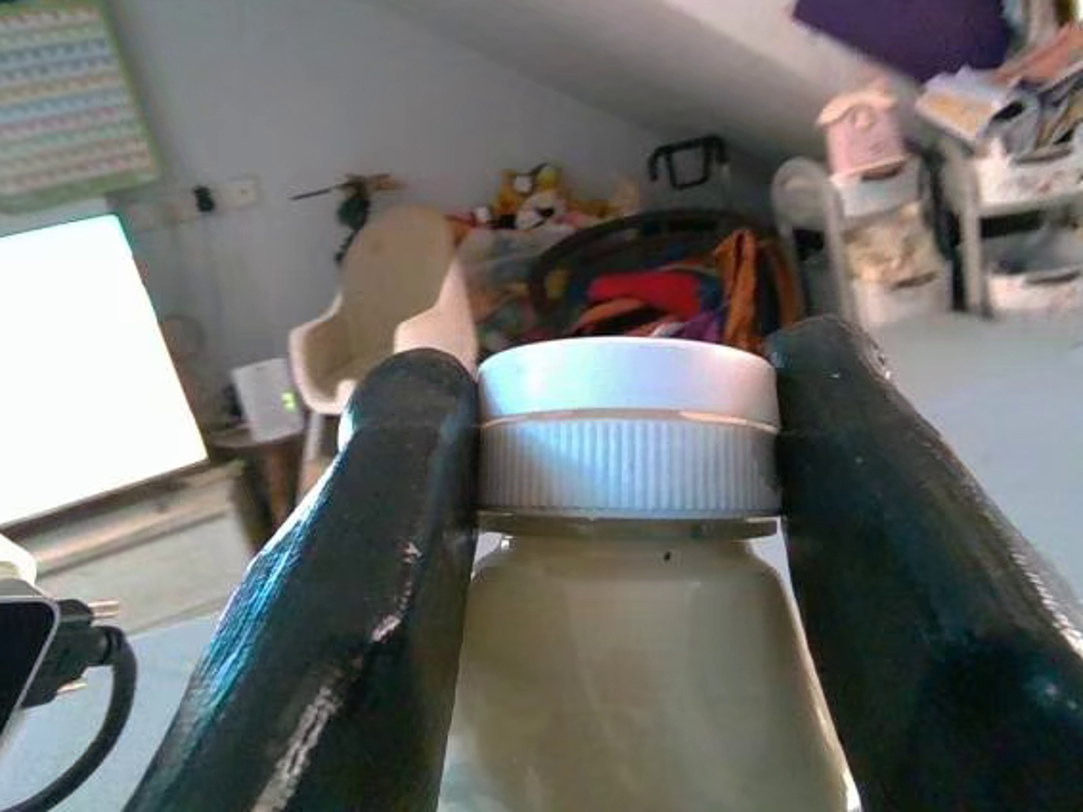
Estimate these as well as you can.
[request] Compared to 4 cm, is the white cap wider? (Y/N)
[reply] N
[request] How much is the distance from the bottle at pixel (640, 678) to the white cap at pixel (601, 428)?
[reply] 2.6 cm
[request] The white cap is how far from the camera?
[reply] 8.1 cm
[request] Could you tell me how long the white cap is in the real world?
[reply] 3.4 cm
